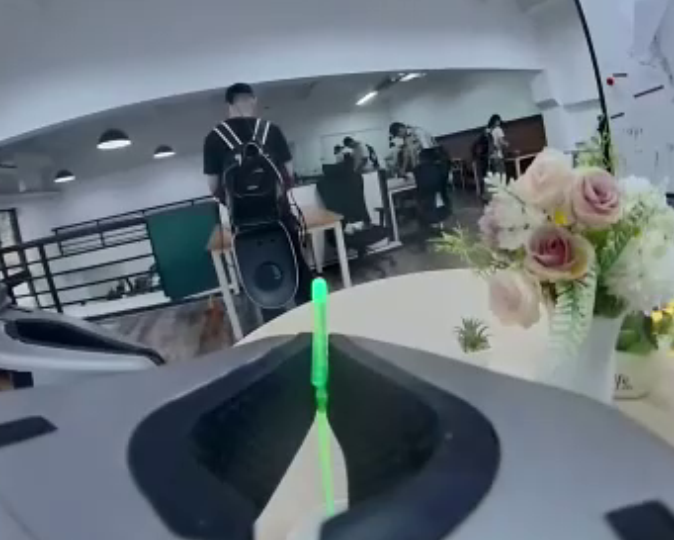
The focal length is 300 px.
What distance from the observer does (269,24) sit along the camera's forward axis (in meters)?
2.245

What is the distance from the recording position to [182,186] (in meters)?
3.725

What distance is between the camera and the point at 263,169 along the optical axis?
142.2 centimetres

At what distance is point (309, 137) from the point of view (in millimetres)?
3900

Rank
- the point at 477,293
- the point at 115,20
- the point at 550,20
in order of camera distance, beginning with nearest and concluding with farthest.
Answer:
1. the point at 477,293
2. the point at 115,20
3. the point at 550,20

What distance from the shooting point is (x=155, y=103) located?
2266 mm

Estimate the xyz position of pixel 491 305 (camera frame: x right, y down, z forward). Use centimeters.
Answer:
(10.3, 2.7, 19.4)

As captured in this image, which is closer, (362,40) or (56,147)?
(362,40)

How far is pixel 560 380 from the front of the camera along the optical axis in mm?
240

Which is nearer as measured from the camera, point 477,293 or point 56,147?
point 477,293

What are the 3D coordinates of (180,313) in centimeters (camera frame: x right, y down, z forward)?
(-142.4, 45.1, 264.1)

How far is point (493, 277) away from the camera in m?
0.191

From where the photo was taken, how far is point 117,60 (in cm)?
193.5

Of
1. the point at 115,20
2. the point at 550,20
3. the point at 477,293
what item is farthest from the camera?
the point at 550,20

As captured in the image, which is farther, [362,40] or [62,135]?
[62,135]

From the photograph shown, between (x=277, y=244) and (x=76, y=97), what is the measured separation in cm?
258.1

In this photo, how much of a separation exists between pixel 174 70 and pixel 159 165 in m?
1.720

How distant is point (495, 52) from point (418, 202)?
2615mm

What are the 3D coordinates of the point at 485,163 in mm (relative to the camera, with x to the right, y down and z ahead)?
(2374, -1584, 4221)

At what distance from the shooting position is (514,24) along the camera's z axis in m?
3.039

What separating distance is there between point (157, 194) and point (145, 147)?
68.1 centimetres

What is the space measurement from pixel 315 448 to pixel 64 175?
475.0 cm

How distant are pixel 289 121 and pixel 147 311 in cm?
295.0
